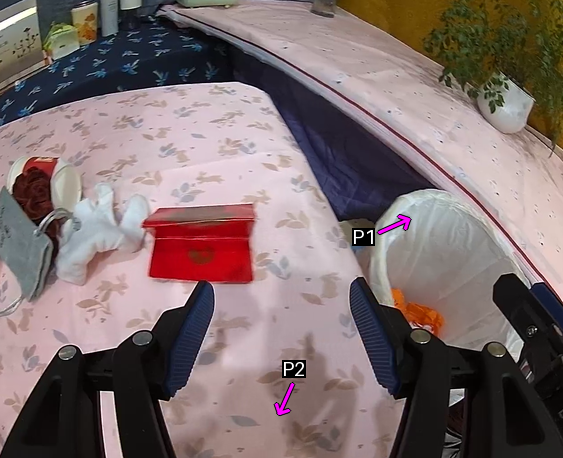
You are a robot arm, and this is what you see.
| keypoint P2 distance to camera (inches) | 7 |
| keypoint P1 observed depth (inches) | 13 |
